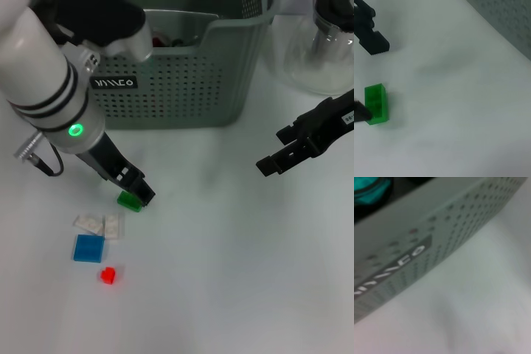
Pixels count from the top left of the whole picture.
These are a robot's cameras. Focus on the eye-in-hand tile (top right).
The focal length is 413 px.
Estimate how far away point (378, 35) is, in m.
0.353
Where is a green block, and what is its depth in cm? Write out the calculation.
Position in the image: (376, 104)
Opposite edges: (374, 84), (379, 123)
Size in the image = sqrt((379 - 374)**2 + (123 - 84)**2) = 39 px
Real size ~ 3.3 cm
Depth = focal length * real size / size in the image = 413 * 3.3 / 39 = 34.9 cm
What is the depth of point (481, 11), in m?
0.334
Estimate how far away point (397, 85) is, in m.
0.350
